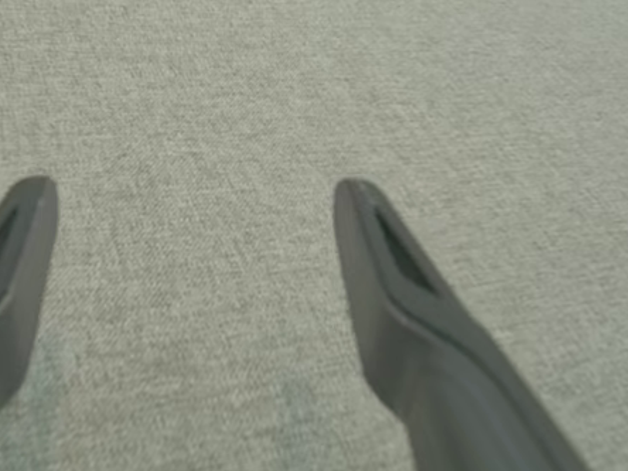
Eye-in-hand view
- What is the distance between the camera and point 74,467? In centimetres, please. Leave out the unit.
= 11.1
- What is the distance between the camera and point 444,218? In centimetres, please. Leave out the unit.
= 18.8
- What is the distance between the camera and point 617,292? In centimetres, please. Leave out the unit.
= 19.5
